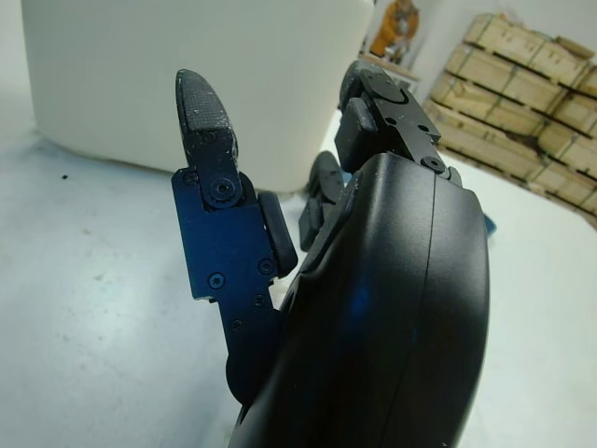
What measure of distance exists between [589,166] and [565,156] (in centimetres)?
26.1

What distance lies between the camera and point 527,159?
2.588 metres

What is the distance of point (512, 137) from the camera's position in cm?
265.8

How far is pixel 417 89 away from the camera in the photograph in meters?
3.297

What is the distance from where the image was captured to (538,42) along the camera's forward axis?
7.979ft

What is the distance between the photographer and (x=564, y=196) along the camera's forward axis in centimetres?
266.8

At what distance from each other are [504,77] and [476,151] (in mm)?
760

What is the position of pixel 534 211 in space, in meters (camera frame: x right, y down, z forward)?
(0.463, -0.014, 0.521)

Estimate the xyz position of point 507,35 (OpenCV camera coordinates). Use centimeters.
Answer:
(198.4, -165.6, 246.0)

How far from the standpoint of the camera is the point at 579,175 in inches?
100.19

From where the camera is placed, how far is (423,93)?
3.248 m

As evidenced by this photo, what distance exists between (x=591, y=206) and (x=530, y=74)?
56.63 inches

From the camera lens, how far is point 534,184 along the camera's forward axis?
8.675 feet

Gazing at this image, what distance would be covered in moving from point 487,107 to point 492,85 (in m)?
0.205

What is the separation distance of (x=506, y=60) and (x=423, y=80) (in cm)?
85.1

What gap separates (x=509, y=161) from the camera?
8.592ft

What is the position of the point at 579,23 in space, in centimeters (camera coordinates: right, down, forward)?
(271.0, -180.9, 242.5)
